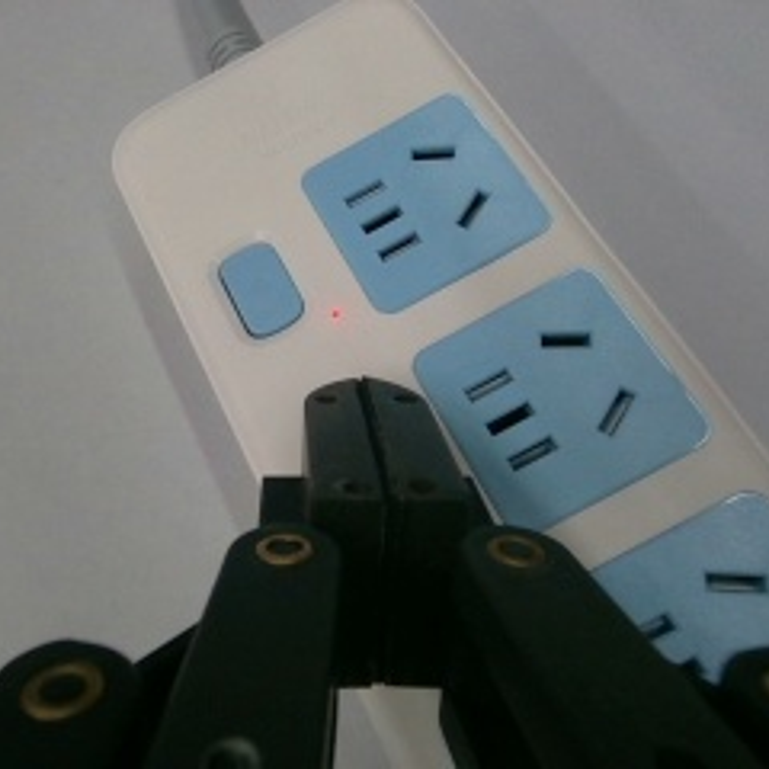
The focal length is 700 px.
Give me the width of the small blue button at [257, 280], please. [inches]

That'd be about 0.4 in.

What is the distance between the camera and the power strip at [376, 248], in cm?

About 12.3 cm.

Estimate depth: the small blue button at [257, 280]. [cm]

Somewhere near 12.6 cm.

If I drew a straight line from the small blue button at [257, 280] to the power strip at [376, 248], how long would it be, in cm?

roughly 2.2 cm

